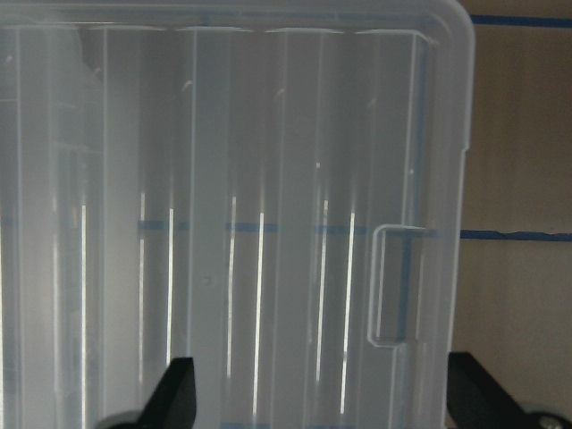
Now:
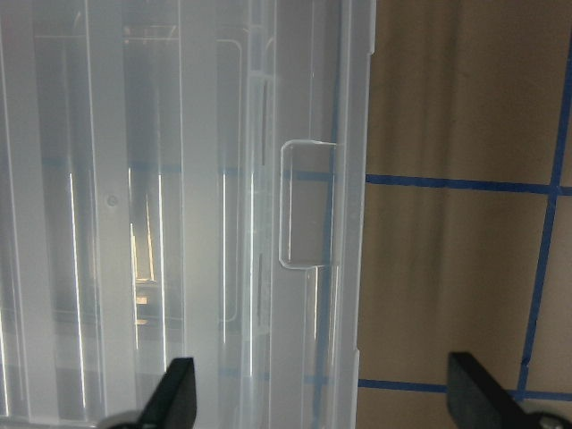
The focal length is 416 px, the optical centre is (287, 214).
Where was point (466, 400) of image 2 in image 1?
on the gripper
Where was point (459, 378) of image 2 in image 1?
on the gripper
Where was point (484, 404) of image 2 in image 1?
on the gripper
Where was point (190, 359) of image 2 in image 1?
on the gripper
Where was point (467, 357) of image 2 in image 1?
on the gripper
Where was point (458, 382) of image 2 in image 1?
on the gripper
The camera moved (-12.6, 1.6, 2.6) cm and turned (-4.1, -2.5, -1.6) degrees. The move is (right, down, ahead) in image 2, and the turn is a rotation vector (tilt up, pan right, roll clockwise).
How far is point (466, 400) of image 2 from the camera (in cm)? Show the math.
Match in image 1: it moves with the camera, so can't triangulate
Depth by eye ~ 13.0 cm
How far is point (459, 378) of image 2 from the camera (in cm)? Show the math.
Match in image 1: it moves with the camera, so can't triangulate
Depth by eye ~ 13.5 cm
